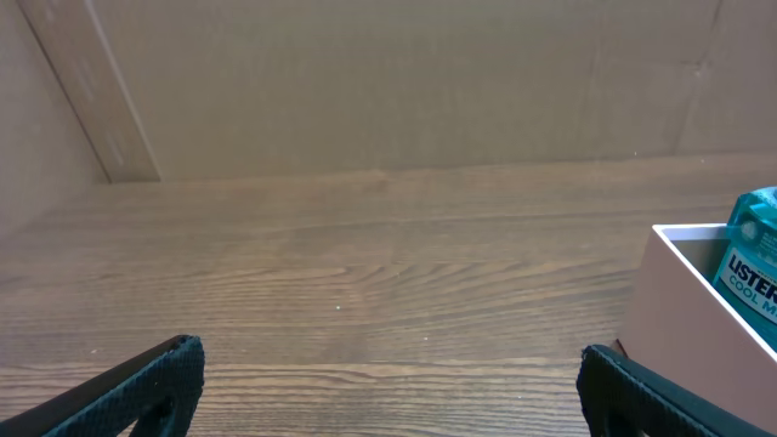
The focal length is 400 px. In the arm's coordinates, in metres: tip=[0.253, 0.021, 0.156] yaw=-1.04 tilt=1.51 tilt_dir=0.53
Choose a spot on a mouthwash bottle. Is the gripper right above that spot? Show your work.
Mouthwash bottle: at (746, 277)
Where the gripper would land: below the image
Offset right in the image: about 0.200 m
Offset up in the image: about 0.111 m
Image right, in the arm's axes = (cos(yaw), sin(yaw)) = (cos(-1.04), sin(-1.04)) = (0.506, -0.862)
Image up, in the arm's axes = (-sin(yaw), cos(yaw)) = (0.862, 0.506)
Move = offset right * image right + offset up * image up = 0.200 * (0.506, -0.862) + 0.111 * (0.862, 0.506) = (0.197, -0.116) m
New position = tip + move = (0.253, 0.021) + (0.197, -0.116) = (0.450, -0.095) m
Distance to move = sqrt(0.197^2 + (-0.116)^2) = 0.229 m
Lined up (within 0.02 m)? 0.229 >= 0.02, so no
